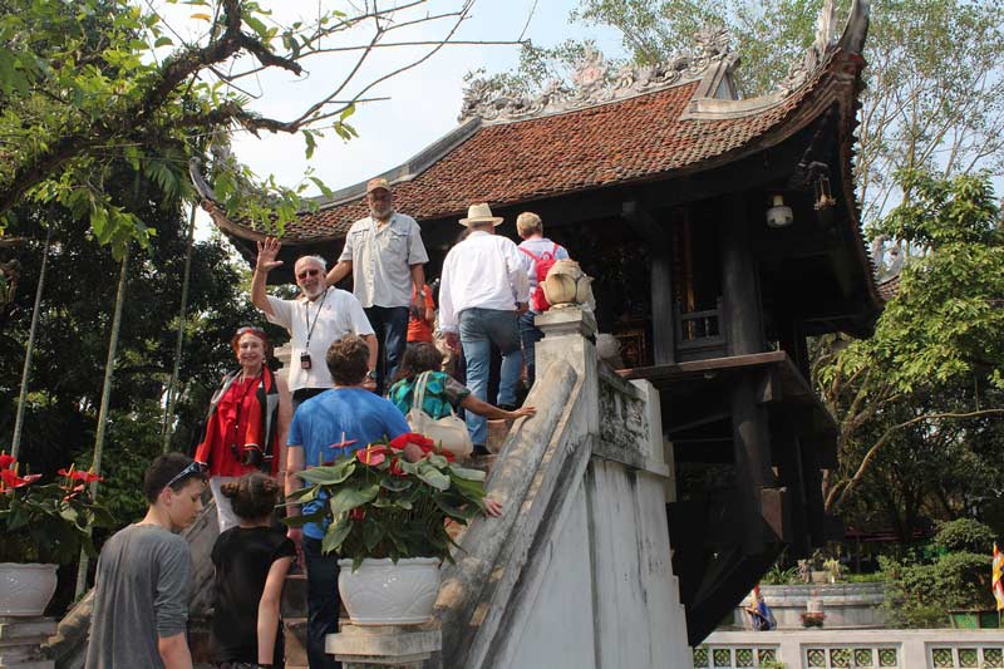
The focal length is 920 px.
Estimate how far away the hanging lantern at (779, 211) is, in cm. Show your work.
Opposite edges: (779, 194), (779, 227)
Actual size ≈ 29.8 cm
Apparent size = 227 − 194 = 33 px
Distance = focal length × actual size / apparent size = 920 × 29.8 / 33 = 830.8 cm
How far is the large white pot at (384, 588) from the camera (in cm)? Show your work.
Opposite edges: (338, 589), (439, 589)
Actual size ≈ 34.2 cm
Apparent size = 439 − 338 = 101 px
Distance = focal length × actual size / apparent size = 920 × 34.2 / 101 = 311.5 cm
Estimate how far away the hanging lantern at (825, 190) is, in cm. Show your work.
Opposite edges: (821, 174), (819, 210)
Actual size ≈ 31.3 cm
Apparent size = √((821 − 819)² + (210 − 174)²) = 36 px
Distance = focal length × actual size / apparent size = 920 × 31.3 / 36 = 799.9 cm
